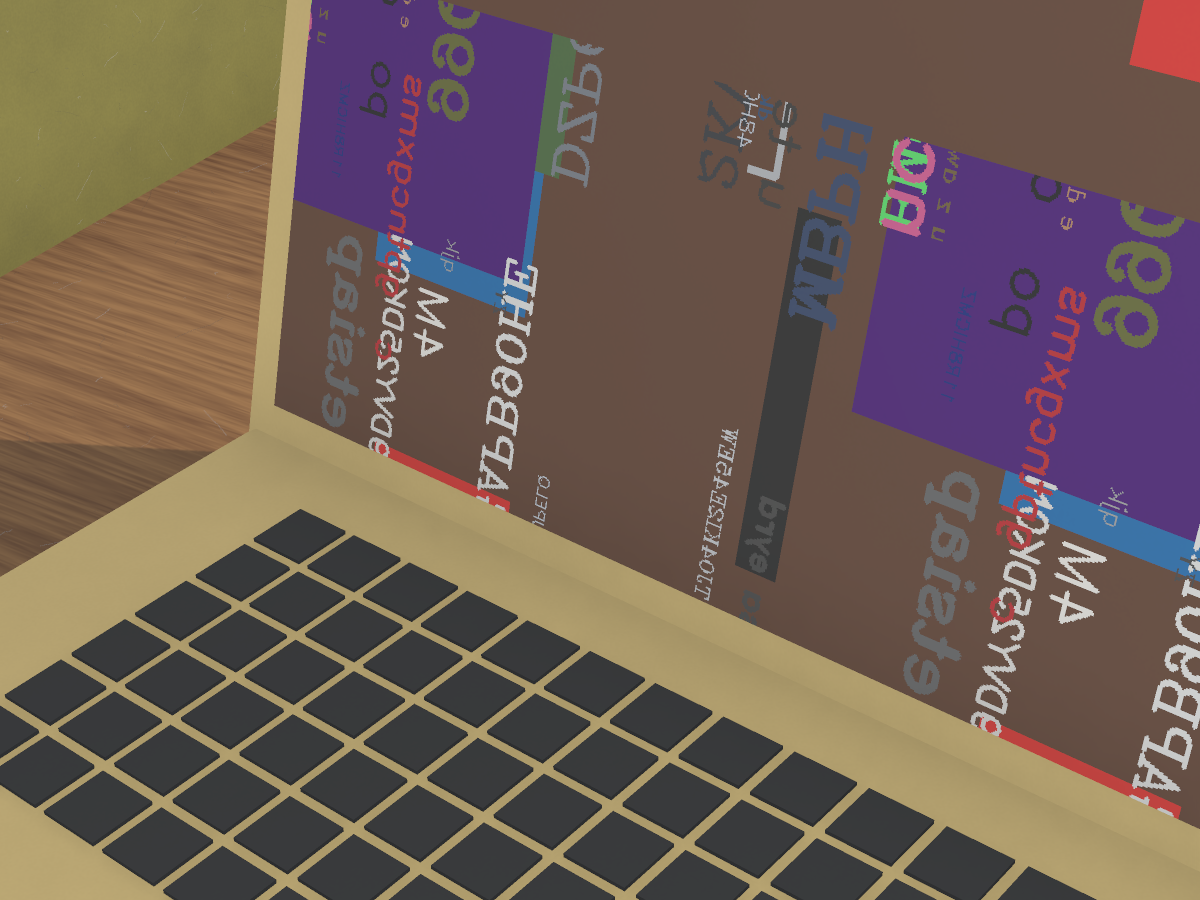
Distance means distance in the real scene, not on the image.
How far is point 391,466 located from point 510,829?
5.21 inches

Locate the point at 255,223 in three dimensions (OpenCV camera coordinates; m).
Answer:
(-0.112, -0.074, 0.714)

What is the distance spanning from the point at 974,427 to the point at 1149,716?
6.7cm

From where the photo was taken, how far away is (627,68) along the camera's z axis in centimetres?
48.4

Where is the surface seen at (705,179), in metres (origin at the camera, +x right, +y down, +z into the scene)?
(0.023, -0.059, 0.477)

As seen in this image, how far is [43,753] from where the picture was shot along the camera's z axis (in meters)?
0.48

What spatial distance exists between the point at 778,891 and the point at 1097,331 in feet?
0.42

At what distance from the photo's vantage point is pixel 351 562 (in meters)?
0.53

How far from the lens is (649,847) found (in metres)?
0.45

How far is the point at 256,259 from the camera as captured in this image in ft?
2.27

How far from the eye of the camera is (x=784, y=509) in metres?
0.48

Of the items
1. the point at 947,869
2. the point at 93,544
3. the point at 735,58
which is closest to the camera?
the point at 947,869

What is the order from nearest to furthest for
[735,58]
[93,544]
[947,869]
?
1. [947,869]
2. [735,58]
3. [93,544]

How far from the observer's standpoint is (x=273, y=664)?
49.9cm

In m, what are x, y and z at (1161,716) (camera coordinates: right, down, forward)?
(0.111, 0.053, 0.433)

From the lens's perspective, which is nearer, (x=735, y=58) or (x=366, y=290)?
(x=735, y=58)

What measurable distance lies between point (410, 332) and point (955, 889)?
198 mm

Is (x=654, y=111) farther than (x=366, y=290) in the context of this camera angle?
No

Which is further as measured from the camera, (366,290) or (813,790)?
(366,290)

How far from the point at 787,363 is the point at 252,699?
14.0cm

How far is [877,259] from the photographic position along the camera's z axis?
17.86 inches

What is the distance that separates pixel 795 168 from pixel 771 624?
10.2 centimetres

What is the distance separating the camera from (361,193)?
0.54 metres
